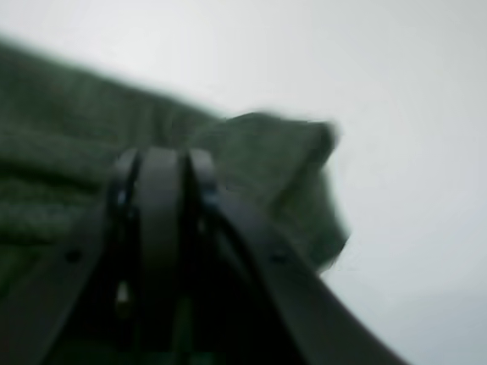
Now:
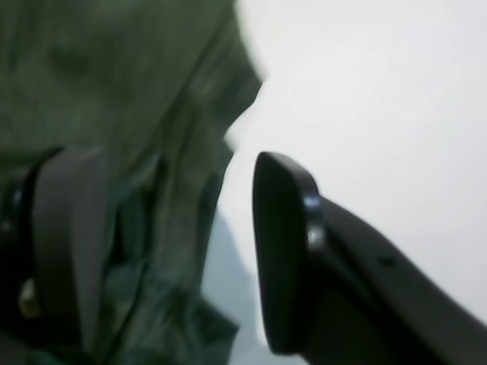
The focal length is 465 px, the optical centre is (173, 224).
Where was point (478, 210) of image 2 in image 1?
out of view
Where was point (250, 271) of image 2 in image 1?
out of view
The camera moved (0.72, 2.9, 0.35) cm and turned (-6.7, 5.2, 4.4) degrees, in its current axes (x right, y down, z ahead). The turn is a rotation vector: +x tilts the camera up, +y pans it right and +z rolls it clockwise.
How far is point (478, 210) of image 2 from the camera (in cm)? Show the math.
Same point in image 1: out of view, so can't triangulate
Estimated depth: about 19.8 cm
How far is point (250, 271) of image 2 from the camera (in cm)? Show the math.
Same point in image 1: out of view, so can't triangulate
Estimated depth: about 18.6 cm
